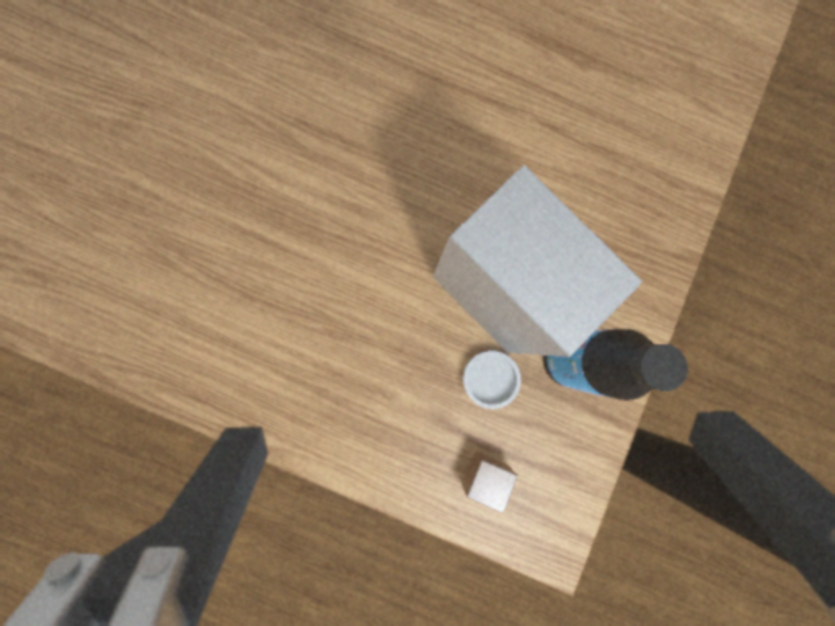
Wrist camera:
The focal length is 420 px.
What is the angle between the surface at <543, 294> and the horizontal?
0 degrees
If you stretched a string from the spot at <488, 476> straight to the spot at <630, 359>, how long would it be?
0.166 meters
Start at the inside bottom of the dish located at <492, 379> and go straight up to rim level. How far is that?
0.011 meters
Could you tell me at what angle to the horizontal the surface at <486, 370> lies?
0 degrees
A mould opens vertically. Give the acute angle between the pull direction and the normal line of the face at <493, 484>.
0 degrees
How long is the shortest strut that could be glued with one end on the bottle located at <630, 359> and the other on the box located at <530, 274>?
0.022 meters
